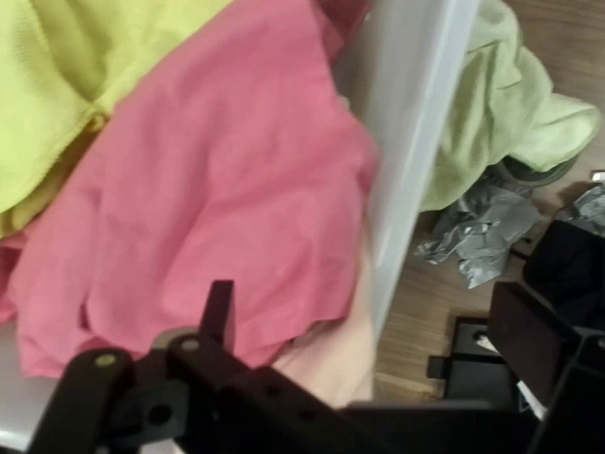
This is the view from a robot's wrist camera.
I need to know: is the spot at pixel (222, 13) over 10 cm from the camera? Yep
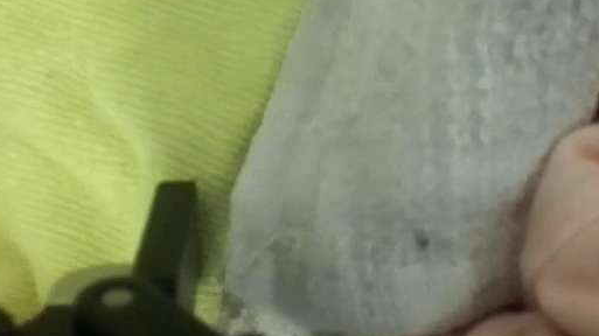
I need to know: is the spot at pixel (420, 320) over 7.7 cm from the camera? Yep
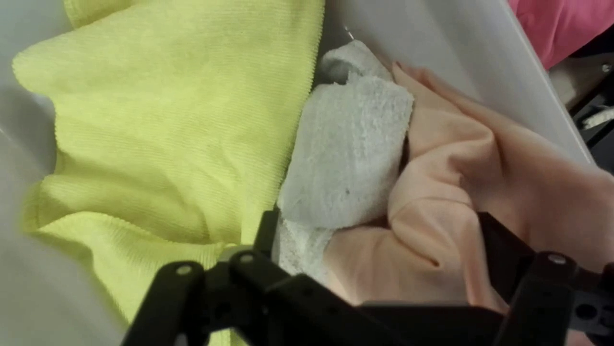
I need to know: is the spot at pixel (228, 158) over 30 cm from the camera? Nope
